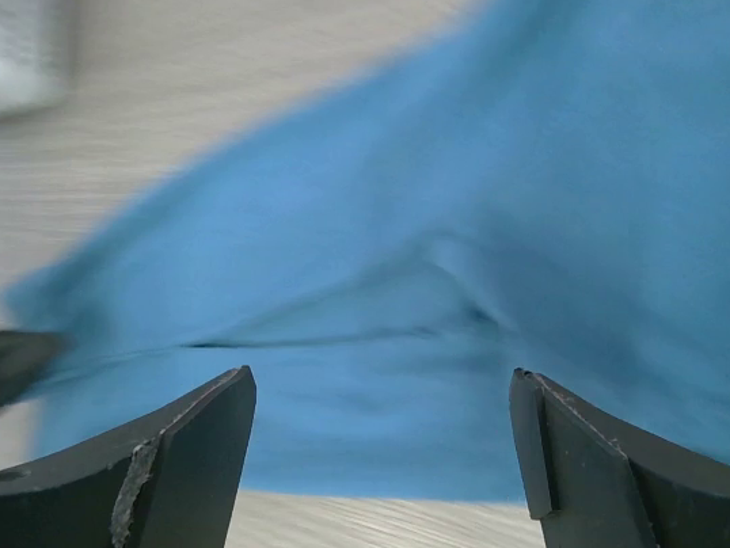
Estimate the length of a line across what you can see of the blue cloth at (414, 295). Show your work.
True size ≈ 24.7 cm
Edges: (414, 52), (414, 497)
Size in the image = 497 − 52 = 445 px
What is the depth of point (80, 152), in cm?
46.7
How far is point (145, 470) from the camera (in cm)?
8.6
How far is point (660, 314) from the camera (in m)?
0.227
